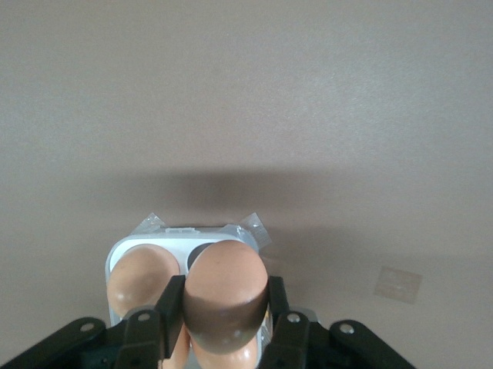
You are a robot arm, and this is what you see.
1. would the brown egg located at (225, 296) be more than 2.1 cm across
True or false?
True
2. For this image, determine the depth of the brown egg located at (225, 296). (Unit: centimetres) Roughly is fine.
Measured from the camera, the brown egg located at (225, 296) is 13 cm away.
